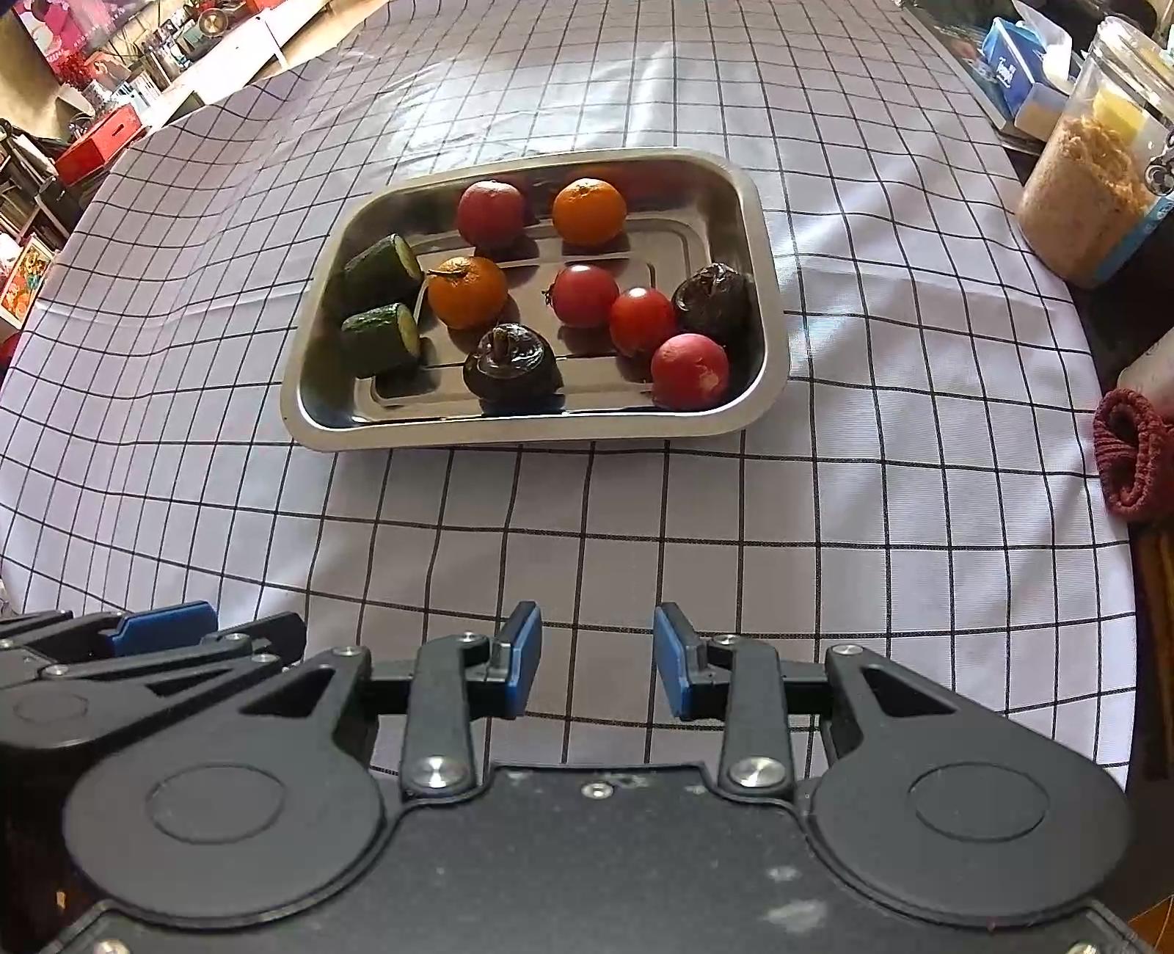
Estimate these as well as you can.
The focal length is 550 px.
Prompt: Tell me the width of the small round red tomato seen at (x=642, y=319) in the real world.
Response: 32 millimeters

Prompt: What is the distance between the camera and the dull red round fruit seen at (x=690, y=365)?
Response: 233 millimeters

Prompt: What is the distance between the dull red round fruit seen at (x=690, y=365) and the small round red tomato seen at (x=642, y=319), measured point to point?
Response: 37 millimeters

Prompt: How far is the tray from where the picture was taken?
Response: 292 millimeters

